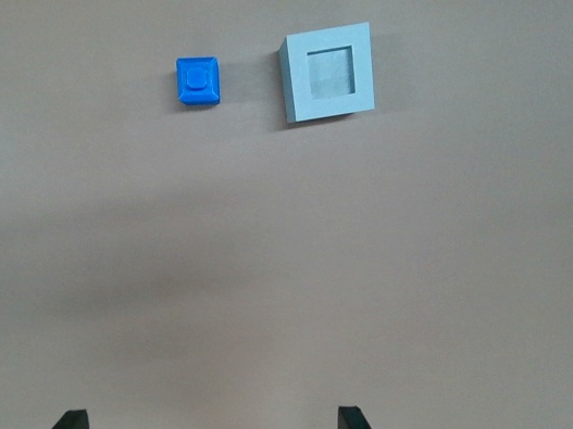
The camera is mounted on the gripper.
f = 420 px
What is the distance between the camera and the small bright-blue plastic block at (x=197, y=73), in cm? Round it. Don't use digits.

forty-seven centimetres

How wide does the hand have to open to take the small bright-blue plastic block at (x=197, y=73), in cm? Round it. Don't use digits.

five centimetres

